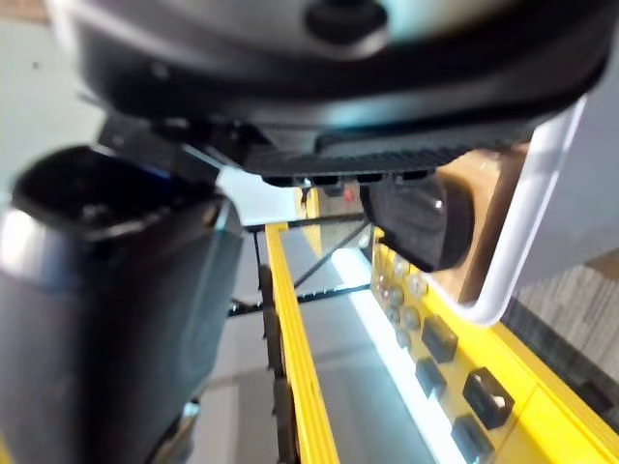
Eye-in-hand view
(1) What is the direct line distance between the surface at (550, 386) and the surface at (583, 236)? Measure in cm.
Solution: 46.5
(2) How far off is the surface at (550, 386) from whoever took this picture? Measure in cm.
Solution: 64.8
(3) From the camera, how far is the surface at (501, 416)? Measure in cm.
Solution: 75.4
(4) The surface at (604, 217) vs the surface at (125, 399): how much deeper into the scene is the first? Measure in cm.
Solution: 33.0
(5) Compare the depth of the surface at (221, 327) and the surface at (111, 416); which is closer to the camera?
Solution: surface at (111, 416)
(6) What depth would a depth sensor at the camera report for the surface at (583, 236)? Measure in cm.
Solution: 37.9
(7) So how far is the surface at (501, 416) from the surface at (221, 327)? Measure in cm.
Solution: 95.3
